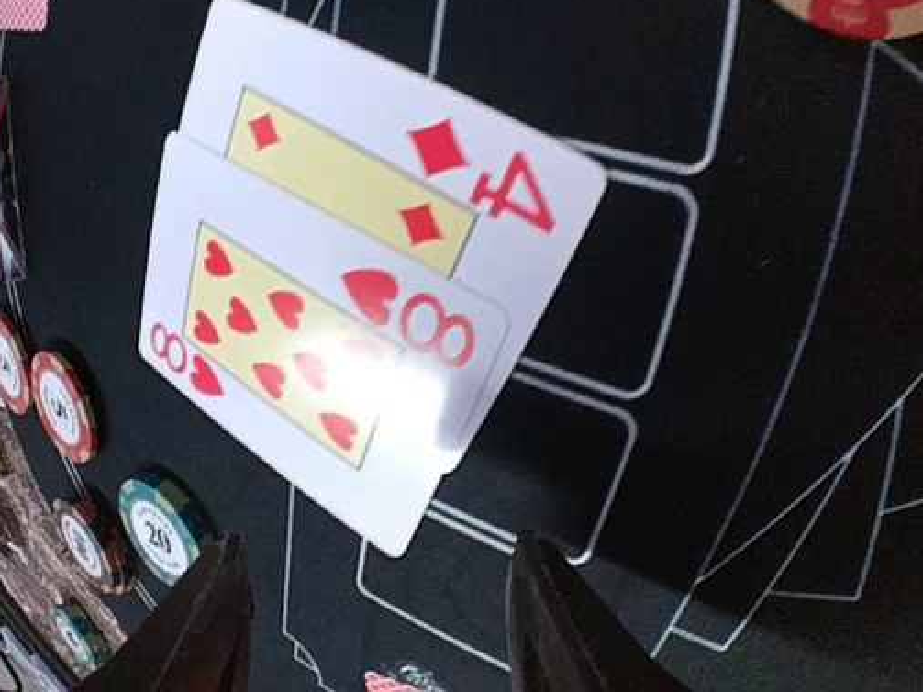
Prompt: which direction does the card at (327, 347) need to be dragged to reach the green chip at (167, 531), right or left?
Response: left

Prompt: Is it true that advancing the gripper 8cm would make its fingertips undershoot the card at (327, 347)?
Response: no

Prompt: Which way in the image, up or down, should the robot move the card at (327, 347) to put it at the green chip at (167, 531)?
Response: down

